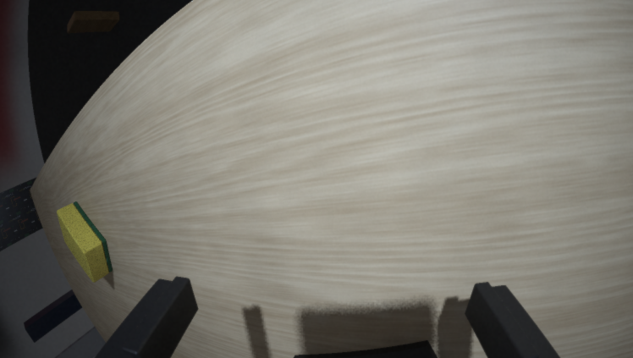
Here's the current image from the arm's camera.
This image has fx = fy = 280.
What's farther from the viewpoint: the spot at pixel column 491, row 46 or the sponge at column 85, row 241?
The sponge at column 85, row 241.
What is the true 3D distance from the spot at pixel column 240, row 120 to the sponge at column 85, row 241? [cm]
Roughly 29.2cm.
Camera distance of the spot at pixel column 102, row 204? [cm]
Roughly 24.6cm.
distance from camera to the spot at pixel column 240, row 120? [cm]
Roughly 13.3cm.
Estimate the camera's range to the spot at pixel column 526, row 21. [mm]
Roughly 70mm.
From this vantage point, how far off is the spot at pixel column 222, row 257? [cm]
Roughly 17.4cm.
